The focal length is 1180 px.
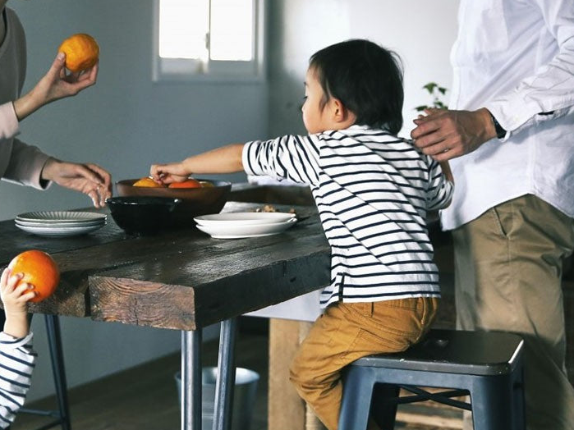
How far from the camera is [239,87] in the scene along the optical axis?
6170 mm

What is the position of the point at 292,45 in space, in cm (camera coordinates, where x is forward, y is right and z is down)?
(652, 3, -93)

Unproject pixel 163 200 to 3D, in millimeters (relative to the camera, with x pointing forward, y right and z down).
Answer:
(2406, -251, -29)

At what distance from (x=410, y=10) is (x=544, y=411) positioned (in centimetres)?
242

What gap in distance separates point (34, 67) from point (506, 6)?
7.75 ft

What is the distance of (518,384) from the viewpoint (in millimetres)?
2334

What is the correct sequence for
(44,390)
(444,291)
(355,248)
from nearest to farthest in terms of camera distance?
(355,248) < (444,291) < (44,390)

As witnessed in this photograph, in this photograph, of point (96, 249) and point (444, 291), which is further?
point (444, 291)

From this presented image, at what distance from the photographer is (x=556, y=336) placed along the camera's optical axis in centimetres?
255

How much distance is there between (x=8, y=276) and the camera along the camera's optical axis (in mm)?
1810

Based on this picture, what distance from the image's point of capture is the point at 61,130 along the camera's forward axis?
4.59m

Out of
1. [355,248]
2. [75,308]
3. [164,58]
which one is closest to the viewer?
[75,308]

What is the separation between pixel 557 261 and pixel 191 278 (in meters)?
1.01

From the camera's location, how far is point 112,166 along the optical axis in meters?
5.00

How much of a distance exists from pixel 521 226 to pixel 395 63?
465 millimetres

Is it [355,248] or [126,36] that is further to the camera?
[126,36]

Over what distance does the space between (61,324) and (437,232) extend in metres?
1.83

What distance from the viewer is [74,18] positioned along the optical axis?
465 centimetres

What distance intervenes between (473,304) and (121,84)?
275 centimetres

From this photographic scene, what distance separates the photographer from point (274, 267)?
6.73ft

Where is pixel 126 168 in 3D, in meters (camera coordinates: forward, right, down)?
(5.11, -0.70, -0.20)

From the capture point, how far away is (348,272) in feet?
7.33

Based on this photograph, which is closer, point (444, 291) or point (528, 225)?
point (528, 225)
